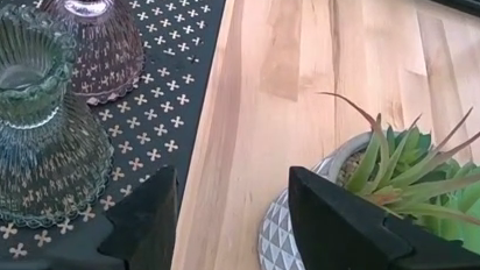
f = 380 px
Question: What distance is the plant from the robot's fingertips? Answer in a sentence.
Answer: The gap from the gripper tips to the plant is around 138 millimetres.

